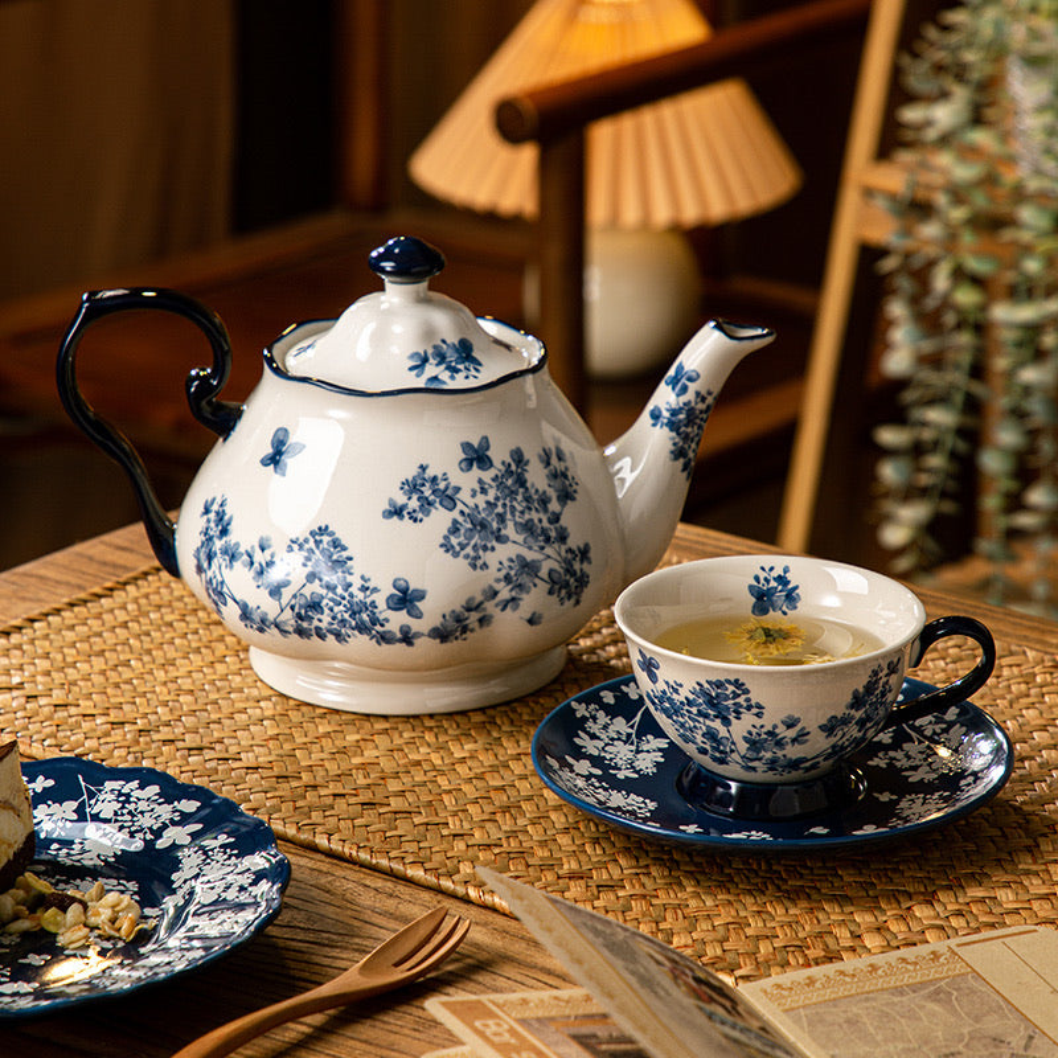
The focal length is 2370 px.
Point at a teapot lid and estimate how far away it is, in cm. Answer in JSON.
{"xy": [407, 336], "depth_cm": 80.1}
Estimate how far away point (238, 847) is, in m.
0.708
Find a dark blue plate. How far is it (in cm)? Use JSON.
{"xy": [652, 775], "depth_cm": 76.2}
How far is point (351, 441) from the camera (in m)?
0.790
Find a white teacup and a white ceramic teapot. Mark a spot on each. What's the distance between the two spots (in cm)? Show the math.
White teacup: at (767, 692), depth ≈ 70.8 cm
White ceramic teapot: at (413, 492), depth ≈ 78.4 cm
Difference across the image ≈ 12.5 cm
Depth difference = 78.4 - 70.8 = 7.6 cm
Total distance = sqrt(difference across the image^2 + depth difference^2) = sqrt(12.5^2 + 7.6^2) = 14.6 cm
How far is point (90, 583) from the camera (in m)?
0.932
